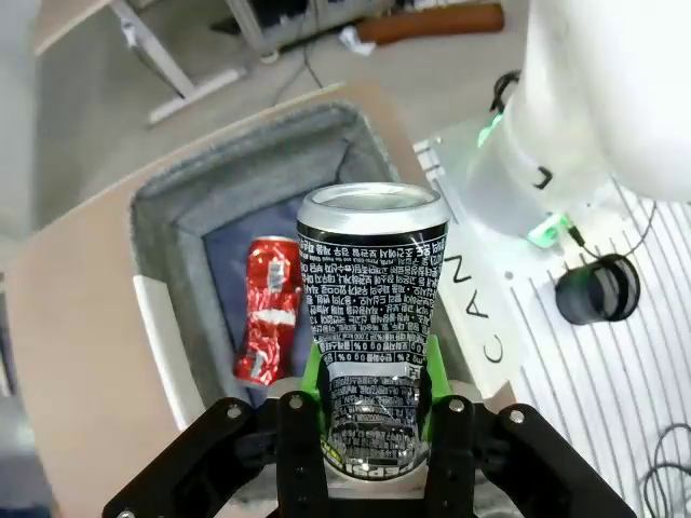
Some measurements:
- Suppose the image is mirrored so that its top and bottom trade places. Is the basket at pixel (163, 222) then on the right or left side?
- Left
- Is the basket at pixel (163, 222) closer to the right or left edge of the photo?
- Left
- First claim: the printed dark can at pixel (373, 313) is nearer the camera than the red can at pixel (270, 307). Second claim: the red can at pixel (270, 307) is nearer the camera than the printed dark can at pixel (373, 313). Which is false, the first claim or the second claim?
- The second claim
